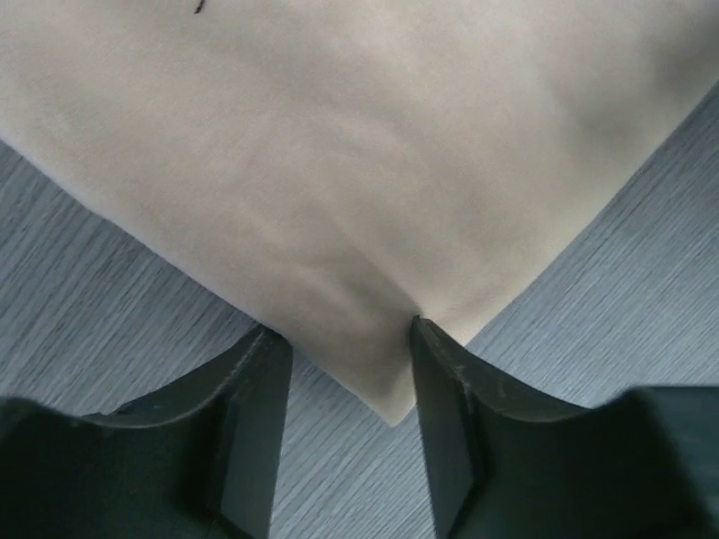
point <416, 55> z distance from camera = 0.13 m
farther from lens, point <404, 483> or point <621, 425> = Point <404, 483>
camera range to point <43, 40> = 0.12 m
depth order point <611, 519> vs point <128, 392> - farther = Point <128, 392>
